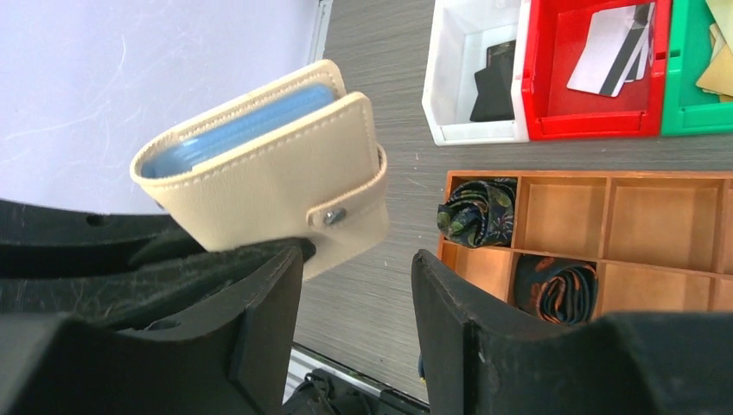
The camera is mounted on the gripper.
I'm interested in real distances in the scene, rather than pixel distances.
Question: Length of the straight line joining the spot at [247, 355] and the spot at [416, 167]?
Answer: Roughly 49.4 cm.

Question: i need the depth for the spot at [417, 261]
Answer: Roughly 13.6 cm.

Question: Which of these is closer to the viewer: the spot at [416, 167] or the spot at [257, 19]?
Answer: The spot at [416, 167].

